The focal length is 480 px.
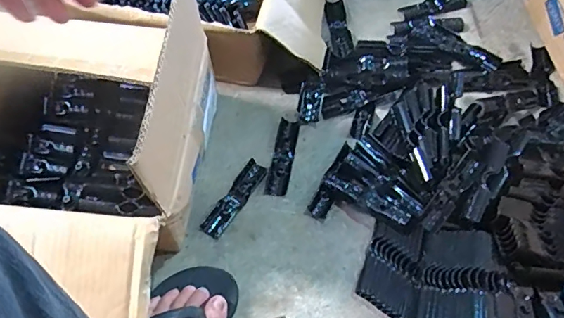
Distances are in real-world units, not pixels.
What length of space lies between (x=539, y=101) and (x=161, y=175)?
2.068ft

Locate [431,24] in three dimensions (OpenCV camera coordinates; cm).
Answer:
(26.1, -23.4, 83.3)

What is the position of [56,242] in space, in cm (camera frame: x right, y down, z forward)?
(-25.4, 9.4, 53.6)

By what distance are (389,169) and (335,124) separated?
4.72 inches

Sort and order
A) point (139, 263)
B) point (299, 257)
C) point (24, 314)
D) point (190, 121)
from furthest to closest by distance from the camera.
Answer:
point (299, 257), point (190, 121), point (139, 263), point (24, 314)

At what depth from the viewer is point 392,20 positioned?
0.87m

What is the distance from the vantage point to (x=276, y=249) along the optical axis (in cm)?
66.8

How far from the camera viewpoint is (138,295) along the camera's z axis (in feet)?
1.75

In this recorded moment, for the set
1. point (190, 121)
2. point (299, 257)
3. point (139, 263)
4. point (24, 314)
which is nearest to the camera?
point (24, 314)

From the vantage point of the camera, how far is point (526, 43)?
863 mm

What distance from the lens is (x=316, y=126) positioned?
2.482ft

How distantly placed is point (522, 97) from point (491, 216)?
263 mm

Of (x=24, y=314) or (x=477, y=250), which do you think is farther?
(x=477, y=250)

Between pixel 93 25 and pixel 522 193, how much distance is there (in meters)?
0.64

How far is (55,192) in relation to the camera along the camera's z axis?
666 millimetres

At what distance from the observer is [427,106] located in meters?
0.72

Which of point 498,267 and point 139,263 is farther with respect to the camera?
point 498,267

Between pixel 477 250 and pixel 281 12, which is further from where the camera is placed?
pixel 281 12

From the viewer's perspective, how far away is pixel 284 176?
2.358 ft

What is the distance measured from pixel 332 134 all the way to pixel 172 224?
0.30 metres

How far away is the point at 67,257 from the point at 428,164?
48.2cm

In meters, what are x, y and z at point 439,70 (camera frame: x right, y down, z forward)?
(0.262, -0.149, 0.795)

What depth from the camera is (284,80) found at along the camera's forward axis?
0.79 meters
